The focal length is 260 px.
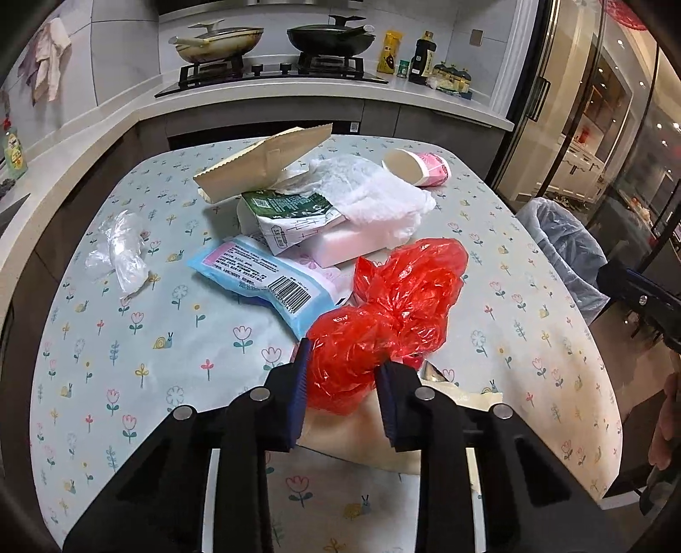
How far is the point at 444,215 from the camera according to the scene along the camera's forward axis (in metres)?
0.321

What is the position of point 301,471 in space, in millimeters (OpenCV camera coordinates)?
(-26, 127, 133)

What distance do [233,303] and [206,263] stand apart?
0.137ft

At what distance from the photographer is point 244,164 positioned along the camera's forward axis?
16.4 cm

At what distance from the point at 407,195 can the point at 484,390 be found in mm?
180

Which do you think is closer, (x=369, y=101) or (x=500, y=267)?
(x=500, y=267)

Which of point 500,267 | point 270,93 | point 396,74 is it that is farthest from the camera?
point 396,74

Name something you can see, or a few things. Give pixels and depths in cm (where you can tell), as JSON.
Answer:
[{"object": "green carton", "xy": [290, 217], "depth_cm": 18.8}, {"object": "blue packet", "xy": [260, 281], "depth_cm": 18.0}, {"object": "clear wrapper", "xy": [119, 251]}, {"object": "hob", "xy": [273, 72], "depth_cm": 63.4}, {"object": "brown paper bag", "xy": [264, 164], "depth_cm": 17.7}, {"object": "crumpled red plastic bag", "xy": [396, 306], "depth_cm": 14.6}]

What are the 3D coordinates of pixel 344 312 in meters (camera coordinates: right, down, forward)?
(0.002, 0.018, 0.127)

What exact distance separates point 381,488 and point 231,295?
19.3cm

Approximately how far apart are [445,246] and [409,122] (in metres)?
0.751

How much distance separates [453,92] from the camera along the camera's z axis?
81.5 centimetres

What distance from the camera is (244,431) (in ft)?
0.197

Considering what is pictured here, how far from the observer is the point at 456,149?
0.842 meters

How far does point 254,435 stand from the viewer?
0.059m

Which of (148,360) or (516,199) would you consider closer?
(148,360)

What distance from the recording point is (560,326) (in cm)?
22.3

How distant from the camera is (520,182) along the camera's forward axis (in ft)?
6.002
